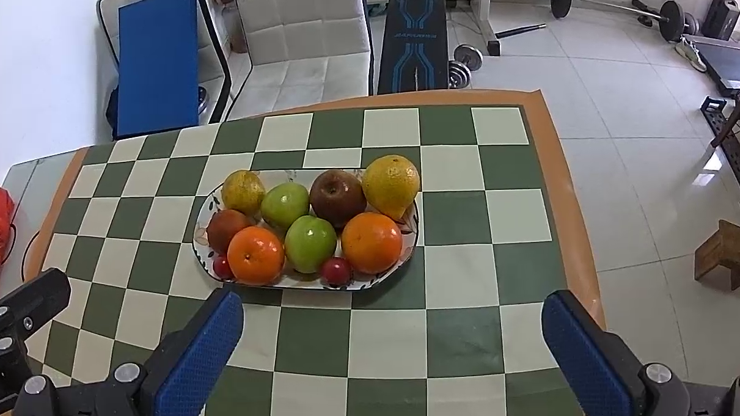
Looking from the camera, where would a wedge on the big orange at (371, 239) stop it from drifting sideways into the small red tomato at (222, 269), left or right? left
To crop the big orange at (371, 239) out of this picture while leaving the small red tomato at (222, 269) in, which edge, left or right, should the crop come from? right
